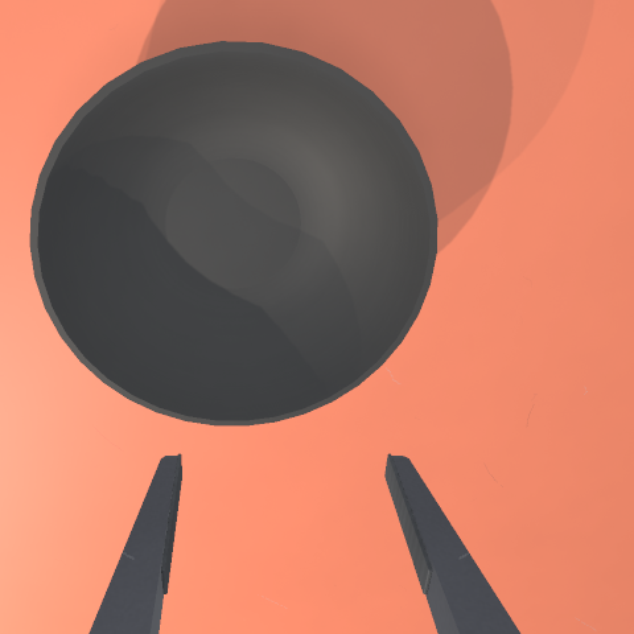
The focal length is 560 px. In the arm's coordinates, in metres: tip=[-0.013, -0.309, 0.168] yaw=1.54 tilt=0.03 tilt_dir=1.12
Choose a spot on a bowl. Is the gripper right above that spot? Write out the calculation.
Bowl: pixel (233, 233)
Going straight down, the gripper lands at: (252, 235)
Error right in the picture ≈ -0.009 m
Error up in the picture ≈ 0.001 m
Picture right, in the arm's axes = (cos(yaw), sin(yaw)) = (cos(1.54), sin(1.54)) = (0.031, 1.000)
Picture up, in the arm's axes = (-sin(yaw), cos(yaw)) = (-1.000, 0.031)
Move = error right * picture right + error up * picture up = -0.009 * (0.031, 1.000) + 0.001 * (-1.000, 0.031) = (-0.001, -0.009) m
New position = tip + move = (-0.013, -0.309) + (-0.001, -0.009) = (-0.014, -0.318) m
Length of the move = sqrt((-0.001)^2 + (-0.009)^2) = 0.009 m
Lined up (within 0.02 m)? 0.009 < 0.02, so yes
